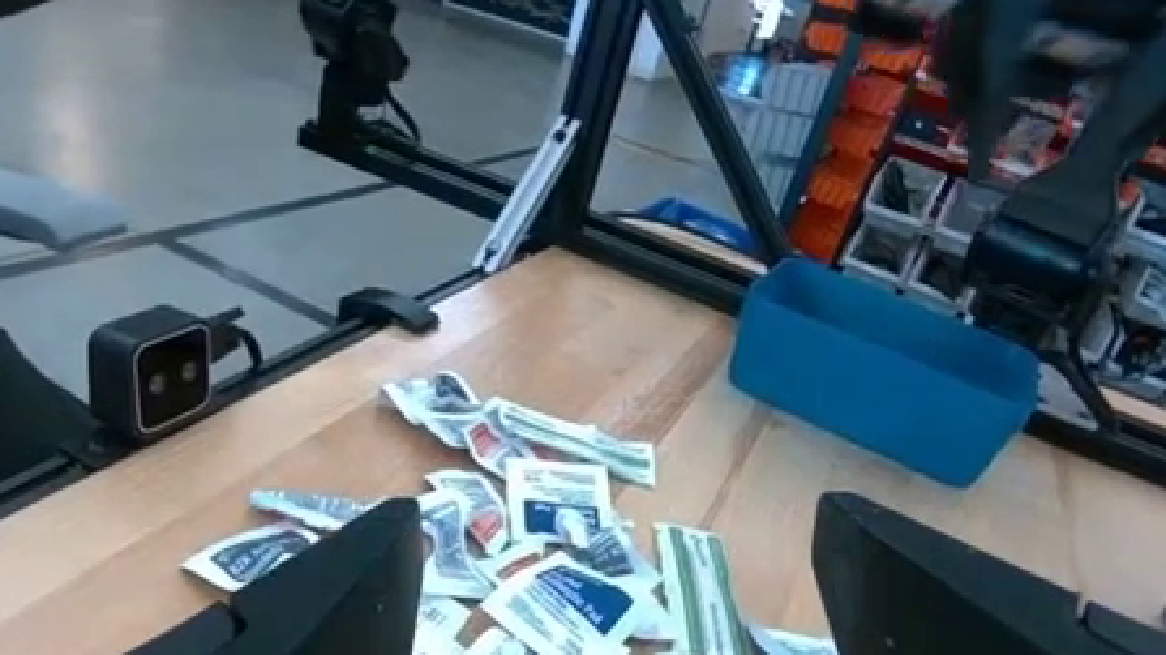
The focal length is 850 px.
If I flick the blue bin seen at (856, 361) sideways toward whichever left-or-right border of the image is farthest, does it go right or left?
[A] right
[B] left
B
Suppose the blue bin seen at (856, 361) gets nudged to the left in the picture; would it end up more centred?
[A] yes
[B] no
A
